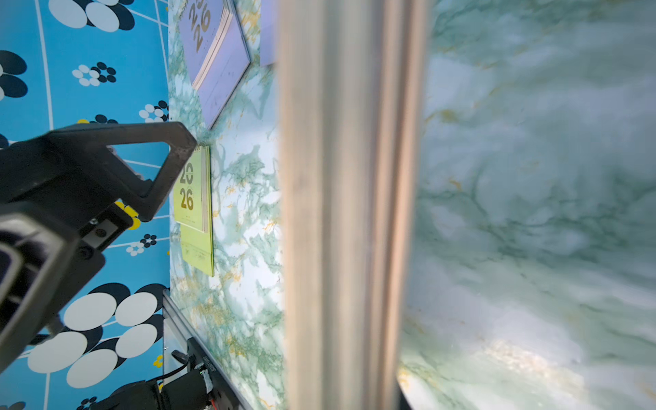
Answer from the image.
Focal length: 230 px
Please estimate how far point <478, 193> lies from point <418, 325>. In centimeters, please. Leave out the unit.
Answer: 9.6
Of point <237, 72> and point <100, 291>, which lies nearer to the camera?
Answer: point <237, 72>
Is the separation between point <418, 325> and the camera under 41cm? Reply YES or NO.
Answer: YES
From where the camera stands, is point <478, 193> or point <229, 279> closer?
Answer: point <478, 193>
